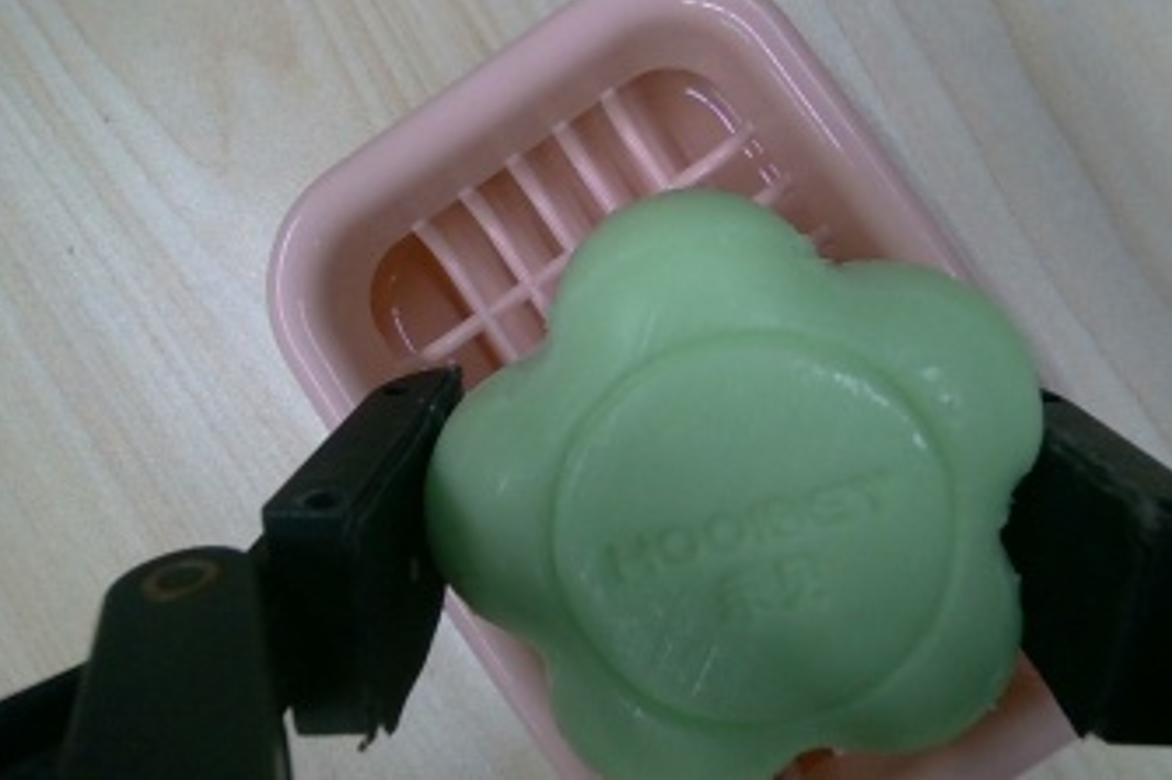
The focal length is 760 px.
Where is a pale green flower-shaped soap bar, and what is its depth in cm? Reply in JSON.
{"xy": [722, 477], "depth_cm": 6.1}
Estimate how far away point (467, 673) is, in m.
0.139
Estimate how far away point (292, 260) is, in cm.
10.6
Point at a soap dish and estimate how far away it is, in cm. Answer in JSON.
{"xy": [662, 89], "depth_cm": 11.8}
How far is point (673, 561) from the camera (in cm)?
6.2
